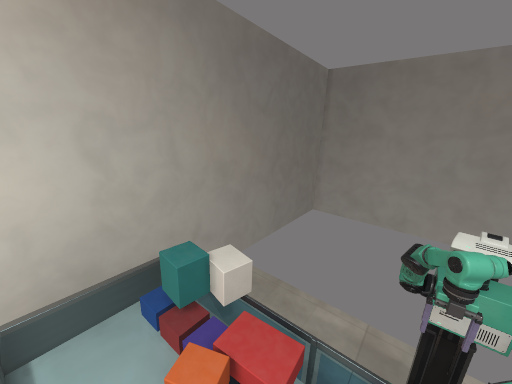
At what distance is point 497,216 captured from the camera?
135.15 inches

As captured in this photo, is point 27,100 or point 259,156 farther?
point 259,156

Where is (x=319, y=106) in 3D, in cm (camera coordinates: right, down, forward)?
(130.3, -175.5, 455.2)

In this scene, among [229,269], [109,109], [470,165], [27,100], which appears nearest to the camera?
[229,269]

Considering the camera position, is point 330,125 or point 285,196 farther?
point 330,125

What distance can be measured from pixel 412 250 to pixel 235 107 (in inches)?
95.46

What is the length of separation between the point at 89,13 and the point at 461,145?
486.7 centimetres

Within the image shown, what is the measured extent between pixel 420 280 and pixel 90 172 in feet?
7.049

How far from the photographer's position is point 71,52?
147.1cm

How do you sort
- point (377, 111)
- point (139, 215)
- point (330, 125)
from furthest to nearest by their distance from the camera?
1. point (330, 125)
2. point (377, 111)
3. point (139, 215)

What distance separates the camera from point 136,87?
5.966ft

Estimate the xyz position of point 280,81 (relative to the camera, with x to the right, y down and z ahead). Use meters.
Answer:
(0.369, -1.665, 3.341)

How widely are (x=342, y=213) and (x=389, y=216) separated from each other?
0.906 meters

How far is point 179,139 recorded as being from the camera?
2.216m

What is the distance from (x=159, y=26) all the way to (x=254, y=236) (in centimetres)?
285.9

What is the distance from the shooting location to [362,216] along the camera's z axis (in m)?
4.684

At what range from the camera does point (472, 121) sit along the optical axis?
11.163 feet

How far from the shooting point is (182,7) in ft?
6.504

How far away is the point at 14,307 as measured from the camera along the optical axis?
4.917 ft

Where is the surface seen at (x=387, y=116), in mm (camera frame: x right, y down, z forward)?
(2412, -1385, 4068)

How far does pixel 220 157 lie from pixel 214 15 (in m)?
1.441

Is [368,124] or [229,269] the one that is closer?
[229,269]

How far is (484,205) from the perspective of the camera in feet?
11.480
